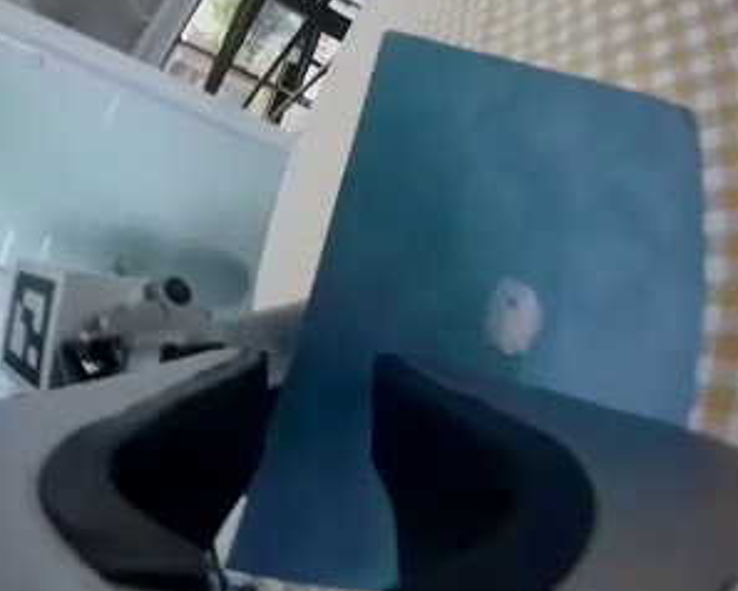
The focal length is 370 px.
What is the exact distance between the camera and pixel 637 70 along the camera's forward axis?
0.532 ft

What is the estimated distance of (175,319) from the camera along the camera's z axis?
200 millimetres

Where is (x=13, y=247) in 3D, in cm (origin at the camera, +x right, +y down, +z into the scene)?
(-149.3, -8.8, 119.5)

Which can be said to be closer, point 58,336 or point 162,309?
point 58,336

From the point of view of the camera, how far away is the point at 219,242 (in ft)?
5.65

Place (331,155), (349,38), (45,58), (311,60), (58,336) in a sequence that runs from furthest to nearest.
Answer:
(311,60), (45,58), (349,38), (331,155), (58,336)

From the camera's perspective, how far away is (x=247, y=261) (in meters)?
1.81

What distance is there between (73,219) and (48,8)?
13.109 feet

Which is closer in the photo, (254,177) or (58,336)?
(58,336)

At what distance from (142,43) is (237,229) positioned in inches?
152.96

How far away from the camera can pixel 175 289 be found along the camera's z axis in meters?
0.21

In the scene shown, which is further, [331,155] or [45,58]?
[45,58]

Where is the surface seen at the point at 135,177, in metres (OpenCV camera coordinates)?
(-1.073, -0.485, 1.451)

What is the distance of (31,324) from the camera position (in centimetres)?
15.6

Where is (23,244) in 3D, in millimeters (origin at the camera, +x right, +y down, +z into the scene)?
(-1459, -106, 1219)

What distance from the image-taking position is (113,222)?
142.9 centimetres

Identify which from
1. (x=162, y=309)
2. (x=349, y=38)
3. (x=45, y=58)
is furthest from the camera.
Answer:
(x=45, y=58)

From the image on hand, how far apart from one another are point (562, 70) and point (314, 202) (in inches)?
14.65

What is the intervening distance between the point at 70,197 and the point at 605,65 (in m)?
1.85

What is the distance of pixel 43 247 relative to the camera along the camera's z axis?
1272 mm

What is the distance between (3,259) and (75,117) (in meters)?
0.72

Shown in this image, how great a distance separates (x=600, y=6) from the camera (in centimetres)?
17.8

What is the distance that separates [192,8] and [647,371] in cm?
678.0
